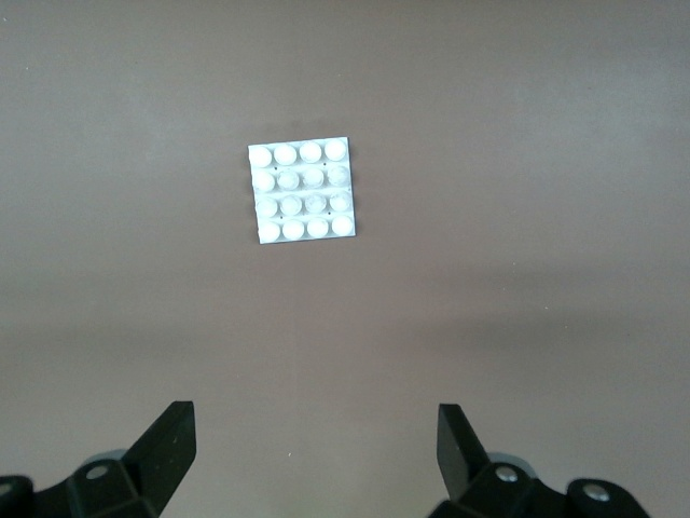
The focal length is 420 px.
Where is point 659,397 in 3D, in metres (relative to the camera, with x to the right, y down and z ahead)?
(0.449, 0.198, 0.596)

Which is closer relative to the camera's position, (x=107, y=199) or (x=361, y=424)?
(x=107, y=199)

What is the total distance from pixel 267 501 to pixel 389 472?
7.54 inches

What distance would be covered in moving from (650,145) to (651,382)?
0.332 metres

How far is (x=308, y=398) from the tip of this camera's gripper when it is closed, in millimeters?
461

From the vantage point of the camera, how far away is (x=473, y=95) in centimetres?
52.6

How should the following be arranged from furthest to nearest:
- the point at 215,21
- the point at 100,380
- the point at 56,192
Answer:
the point at 100,380
the point at 56,192
the point at 215,21

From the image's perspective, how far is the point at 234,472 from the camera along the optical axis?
622mm

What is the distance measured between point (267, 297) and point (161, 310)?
5.94 inches

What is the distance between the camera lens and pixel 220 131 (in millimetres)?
536

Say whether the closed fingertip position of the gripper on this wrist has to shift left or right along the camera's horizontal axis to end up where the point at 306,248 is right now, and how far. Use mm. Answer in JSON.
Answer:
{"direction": "left", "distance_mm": 45}

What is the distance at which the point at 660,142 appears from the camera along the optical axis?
535 millimetres

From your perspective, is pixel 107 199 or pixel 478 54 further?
pixel 107 199

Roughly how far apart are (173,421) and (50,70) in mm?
584

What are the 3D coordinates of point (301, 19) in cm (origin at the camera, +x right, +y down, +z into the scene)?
(-5.7, -29.7, 51.1)

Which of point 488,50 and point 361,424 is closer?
point 488,50

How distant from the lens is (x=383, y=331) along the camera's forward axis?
22.94 inches

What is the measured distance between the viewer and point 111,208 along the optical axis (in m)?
0.554

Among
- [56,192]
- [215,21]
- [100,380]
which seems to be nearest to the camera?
[215,21]

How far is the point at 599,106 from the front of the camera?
0.528 m

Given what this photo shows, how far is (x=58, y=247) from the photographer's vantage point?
563 millimetres

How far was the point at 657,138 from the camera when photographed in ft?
1.752

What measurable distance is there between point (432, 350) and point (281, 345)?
212 mm

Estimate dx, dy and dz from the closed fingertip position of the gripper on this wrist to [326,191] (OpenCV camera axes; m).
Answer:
(-0.017, -0.149, 0.379)

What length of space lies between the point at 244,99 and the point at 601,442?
0.697 meters

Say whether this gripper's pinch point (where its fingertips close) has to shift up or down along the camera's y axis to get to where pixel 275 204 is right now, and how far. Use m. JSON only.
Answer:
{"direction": "up", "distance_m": 0.133}

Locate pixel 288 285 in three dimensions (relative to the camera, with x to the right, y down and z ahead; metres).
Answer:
(-0.081, 0.034, 0.572)
